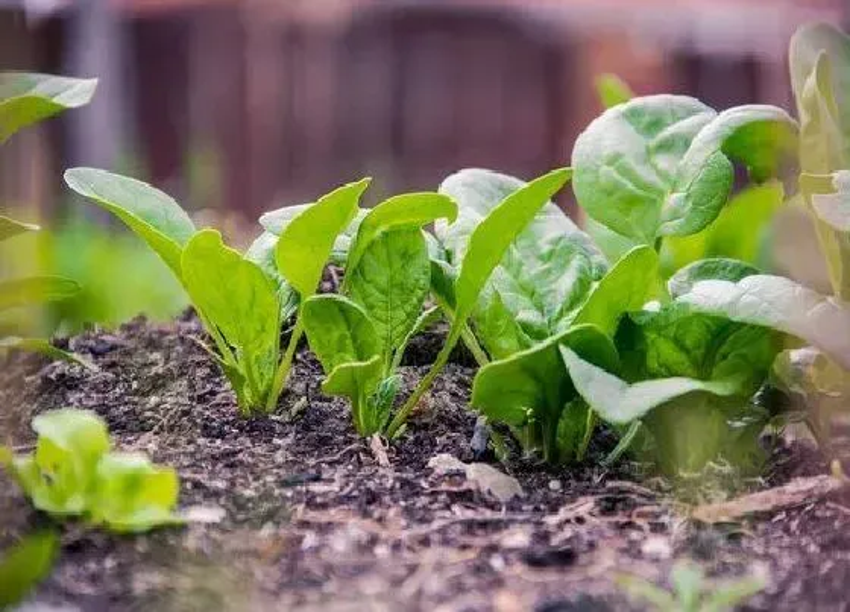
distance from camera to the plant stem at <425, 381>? Approximately 25.3 inches.
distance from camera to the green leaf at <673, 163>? Approximately 26.7 inches.
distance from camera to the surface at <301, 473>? Approximately 24.1 inches.
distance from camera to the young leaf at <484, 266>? Approximately 24.4 inches.
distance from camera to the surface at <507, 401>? Approximately 24.4 inches.
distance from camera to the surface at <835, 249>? Approximately 25.1 inches.
